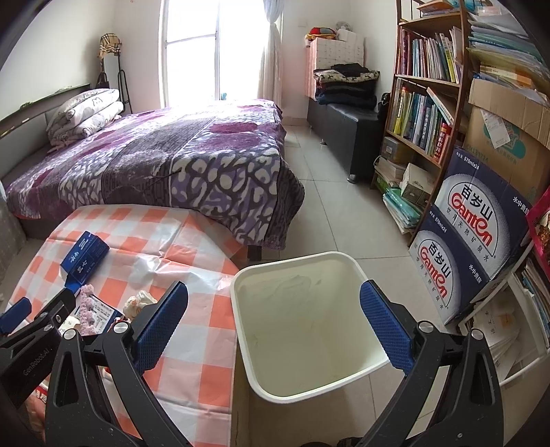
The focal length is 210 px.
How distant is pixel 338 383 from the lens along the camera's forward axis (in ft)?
0.646

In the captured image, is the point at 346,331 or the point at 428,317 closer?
the point at 346,331

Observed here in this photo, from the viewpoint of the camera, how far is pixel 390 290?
609mm

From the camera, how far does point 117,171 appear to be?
47.5 cm

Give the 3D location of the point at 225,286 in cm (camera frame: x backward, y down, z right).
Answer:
(-32.3, 9.9, -7.9)

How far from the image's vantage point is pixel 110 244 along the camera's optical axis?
34.8 cm

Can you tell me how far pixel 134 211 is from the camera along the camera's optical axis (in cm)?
45.6

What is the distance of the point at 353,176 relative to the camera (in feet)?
3.784

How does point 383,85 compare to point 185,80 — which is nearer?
point 383,85

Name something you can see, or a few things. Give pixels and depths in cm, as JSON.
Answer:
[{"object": "white bin", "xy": [303, 384], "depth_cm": 37.3}, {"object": "dark bench", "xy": [347, 127], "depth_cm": 106.1}, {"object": "bookshelf", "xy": [426, 102], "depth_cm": 61.1}]

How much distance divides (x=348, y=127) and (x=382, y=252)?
719 millimetres

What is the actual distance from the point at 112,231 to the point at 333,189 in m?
1.018

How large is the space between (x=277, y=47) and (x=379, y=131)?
1.653 metres

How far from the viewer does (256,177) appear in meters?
0.488

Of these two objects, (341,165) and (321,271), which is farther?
(341,165)

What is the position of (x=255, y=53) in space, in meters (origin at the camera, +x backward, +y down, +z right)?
(-1.807, -1.932, -0.218)

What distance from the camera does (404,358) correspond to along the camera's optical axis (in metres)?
0.057

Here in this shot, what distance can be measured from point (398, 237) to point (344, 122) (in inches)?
28.40
